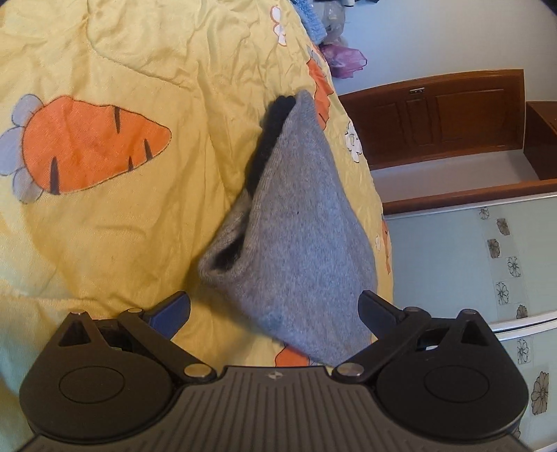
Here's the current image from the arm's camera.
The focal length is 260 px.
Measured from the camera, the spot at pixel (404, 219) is 1.464 m away.
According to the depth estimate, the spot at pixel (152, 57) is 0.125 m from the camera.
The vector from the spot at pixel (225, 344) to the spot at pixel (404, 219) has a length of 1.553 m.
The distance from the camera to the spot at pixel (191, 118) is 0.155 m.
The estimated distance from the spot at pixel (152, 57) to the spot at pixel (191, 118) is 0.052 m.
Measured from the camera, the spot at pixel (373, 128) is 2.199 m away.
